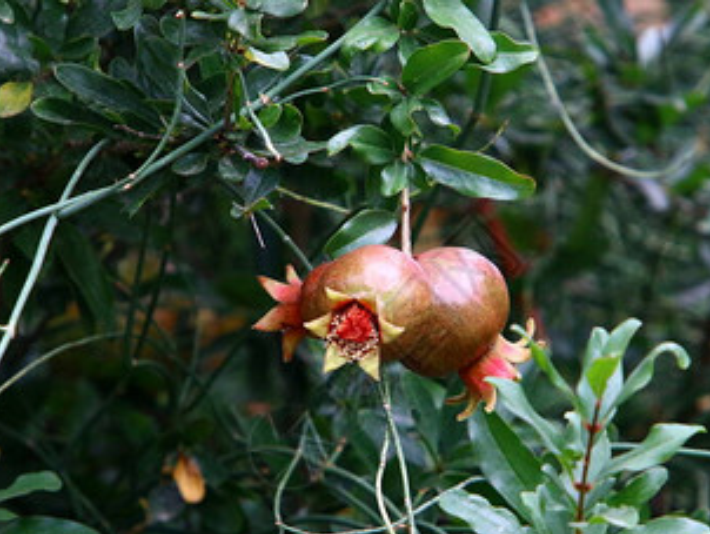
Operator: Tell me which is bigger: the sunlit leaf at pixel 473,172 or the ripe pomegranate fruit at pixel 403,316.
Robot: The ripe pomegranate fruit.
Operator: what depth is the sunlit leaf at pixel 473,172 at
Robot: 0.745 meters.
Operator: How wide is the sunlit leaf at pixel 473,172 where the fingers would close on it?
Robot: 0.016 meters.
